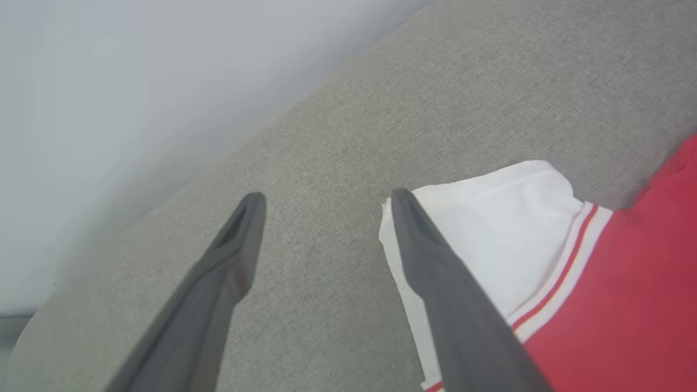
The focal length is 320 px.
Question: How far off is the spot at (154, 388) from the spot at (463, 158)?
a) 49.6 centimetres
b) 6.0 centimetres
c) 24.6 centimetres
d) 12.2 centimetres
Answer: c

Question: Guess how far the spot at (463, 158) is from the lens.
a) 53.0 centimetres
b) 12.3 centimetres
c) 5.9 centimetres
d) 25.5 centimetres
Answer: d

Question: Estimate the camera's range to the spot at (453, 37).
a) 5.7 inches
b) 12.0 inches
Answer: b

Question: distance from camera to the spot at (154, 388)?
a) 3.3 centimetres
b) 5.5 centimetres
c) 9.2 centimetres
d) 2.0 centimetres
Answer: b

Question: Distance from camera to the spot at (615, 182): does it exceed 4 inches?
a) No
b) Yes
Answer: b

